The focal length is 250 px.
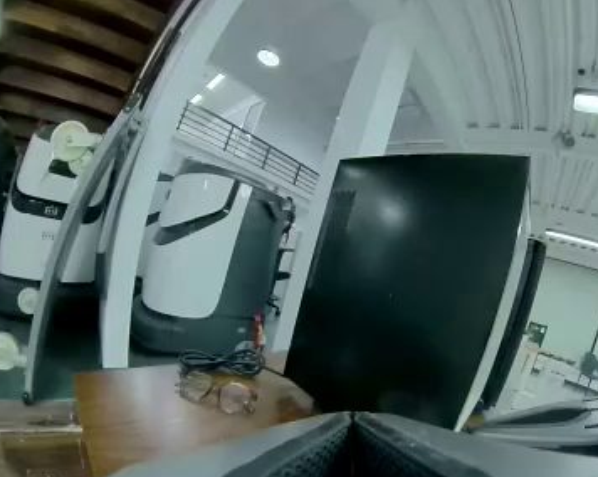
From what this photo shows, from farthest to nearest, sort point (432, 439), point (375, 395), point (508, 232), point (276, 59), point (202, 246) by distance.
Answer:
point (276, 59) → point (202, 246) → point (375, 395) → point (508, 232) → point (432, 439)

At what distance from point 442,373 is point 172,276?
1.383 m

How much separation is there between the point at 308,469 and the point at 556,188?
438.5cm

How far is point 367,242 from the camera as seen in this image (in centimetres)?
43.9

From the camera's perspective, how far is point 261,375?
539 mm

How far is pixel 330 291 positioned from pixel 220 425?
307 millimetres

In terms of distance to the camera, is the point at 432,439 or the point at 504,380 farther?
the point at 504,380

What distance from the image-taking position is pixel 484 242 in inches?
11.42

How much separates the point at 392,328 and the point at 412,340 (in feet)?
0.128

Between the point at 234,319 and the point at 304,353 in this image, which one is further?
the point at 234,319

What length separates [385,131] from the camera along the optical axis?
4.905 feet

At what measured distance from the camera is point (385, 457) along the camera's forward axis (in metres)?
0.065

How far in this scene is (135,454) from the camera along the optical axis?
0.238m

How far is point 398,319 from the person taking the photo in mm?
355

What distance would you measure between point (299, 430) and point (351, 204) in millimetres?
447

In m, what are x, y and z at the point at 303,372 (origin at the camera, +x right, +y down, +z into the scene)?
(0.001, 0.272, 0.475)

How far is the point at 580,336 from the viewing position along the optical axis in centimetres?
239.3

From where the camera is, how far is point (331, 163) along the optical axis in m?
1.502

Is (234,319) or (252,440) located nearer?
(252,440)

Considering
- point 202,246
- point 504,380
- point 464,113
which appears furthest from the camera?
point 464,113

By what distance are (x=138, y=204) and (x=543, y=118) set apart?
135.90 inches

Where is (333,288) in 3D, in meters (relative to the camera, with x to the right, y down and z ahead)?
(0.064, 0.093, 0.469)

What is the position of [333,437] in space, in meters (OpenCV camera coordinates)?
(0.011, 0.075, 0.077)
